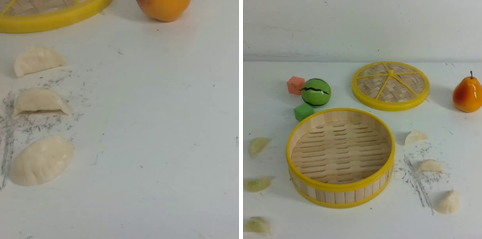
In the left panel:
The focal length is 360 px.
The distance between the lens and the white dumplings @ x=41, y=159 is 0.292 m.
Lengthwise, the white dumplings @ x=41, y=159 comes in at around 0.056 m.
